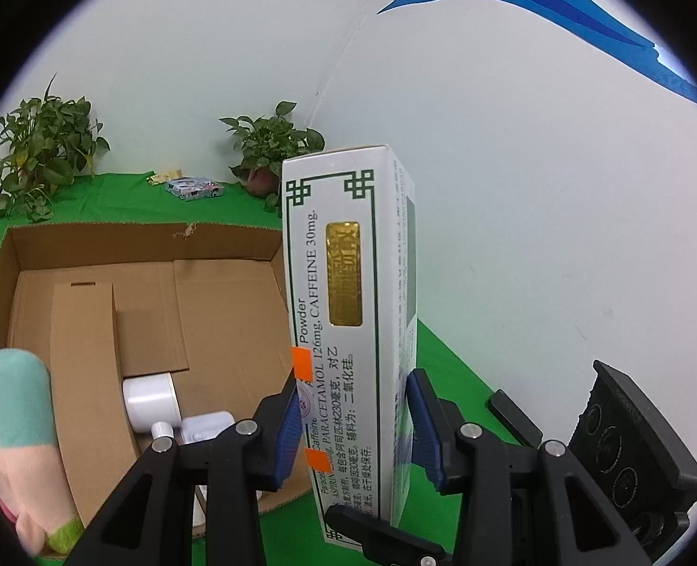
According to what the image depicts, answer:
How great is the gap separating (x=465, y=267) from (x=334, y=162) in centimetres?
67.7

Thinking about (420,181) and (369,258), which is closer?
(369,258)

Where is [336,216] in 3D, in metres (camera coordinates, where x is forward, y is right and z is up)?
(0.086, -0.004, 0.020)

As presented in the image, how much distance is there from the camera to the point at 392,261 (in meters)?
0.082

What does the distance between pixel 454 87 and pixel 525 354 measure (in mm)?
741

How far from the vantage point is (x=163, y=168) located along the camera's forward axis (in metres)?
0.980

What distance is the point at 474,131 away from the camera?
0.633m

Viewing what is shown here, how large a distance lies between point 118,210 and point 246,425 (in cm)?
89.7

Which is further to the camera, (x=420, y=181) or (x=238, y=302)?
(x=420, y=181)

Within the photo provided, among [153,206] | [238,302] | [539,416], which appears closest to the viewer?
[238,302]

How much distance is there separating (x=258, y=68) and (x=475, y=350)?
1303 mm

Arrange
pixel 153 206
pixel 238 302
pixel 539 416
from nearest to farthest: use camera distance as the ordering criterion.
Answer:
1. pixel 238 302
2. pixel 539 416
3. pixel 153 206

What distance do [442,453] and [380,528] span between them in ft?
0.174

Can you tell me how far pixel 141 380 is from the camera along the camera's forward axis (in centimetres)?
21.8

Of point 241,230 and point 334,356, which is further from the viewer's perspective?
point 241,230

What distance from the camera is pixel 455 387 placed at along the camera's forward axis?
1.865 ft

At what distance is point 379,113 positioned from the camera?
2.878 ft

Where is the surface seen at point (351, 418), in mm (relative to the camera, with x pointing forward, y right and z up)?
(92, 1, -46)

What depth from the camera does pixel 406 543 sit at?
0.072 m

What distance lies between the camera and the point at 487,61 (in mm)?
560

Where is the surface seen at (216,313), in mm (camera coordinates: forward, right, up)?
(371, -182, -41)

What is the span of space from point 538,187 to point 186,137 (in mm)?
1248

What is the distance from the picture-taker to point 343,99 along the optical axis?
101.4 centimetres
